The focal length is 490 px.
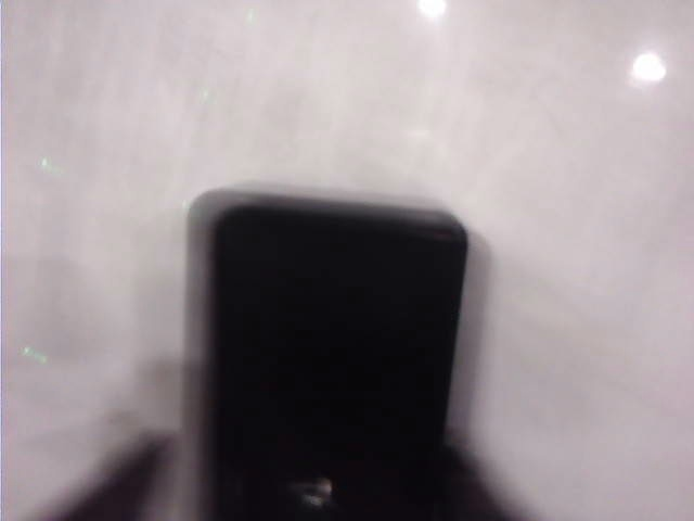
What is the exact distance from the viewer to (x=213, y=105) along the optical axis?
11.1cm

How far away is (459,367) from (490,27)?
0.075m

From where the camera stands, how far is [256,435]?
123 millimetres

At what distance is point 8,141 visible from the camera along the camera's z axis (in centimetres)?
11.7

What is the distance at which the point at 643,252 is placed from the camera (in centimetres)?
10.6

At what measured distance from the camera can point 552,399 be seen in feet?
0.371

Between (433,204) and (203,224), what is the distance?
53 mm

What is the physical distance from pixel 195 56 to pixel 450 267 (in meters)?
0.074

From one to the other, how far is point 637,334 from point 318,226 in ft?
0.244

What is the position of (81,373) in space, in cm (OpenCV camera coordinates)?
(-6.9, 2.9, 12.6)

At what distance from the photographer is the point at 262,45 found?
10.7 cm

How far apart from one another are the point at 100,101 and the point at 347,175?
0.194 ft

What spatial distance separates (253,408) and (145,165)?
6.4 centimetres

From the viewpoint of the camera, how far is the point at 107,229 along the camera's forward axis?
4.66 inches

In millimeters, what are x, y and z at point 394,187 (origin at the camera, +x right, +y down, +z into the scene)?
(9, -16, 109)

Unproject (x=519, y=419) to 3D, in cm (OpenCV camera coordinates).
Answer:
(3.9, 3.7, 11.5)

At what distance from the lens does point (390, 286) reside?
115 mm

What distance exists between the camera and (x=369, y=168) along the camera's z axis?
109 millimetres
